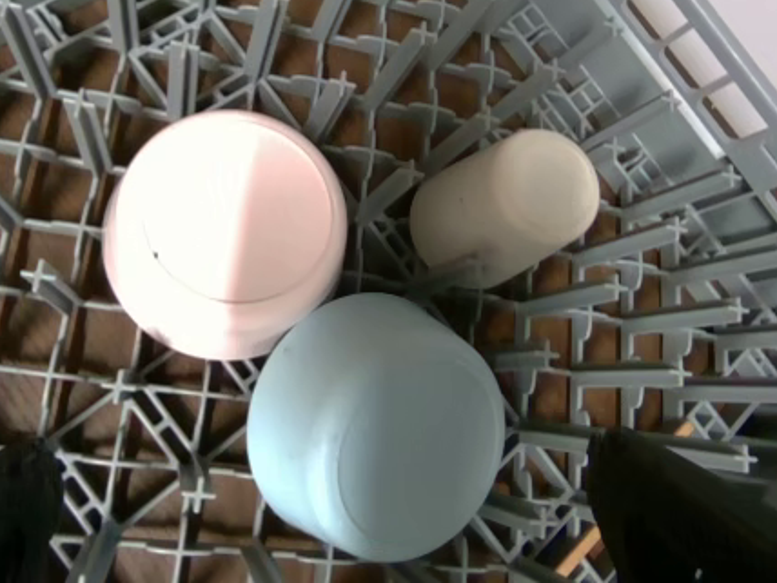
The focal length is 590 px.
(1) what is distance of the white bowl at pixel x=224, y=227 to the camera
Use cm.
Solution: 24.8 centimetres from the camera.
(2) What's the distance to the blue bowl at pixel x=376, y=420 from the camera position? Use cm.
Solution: About 23.5 centimetres from the camera.
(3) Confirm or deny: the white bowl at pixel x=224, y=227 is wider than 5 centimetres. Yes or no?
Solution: Yes.
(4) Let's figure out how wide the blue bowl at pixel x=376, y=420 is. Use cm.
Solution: Around 11.5 centimetres across.
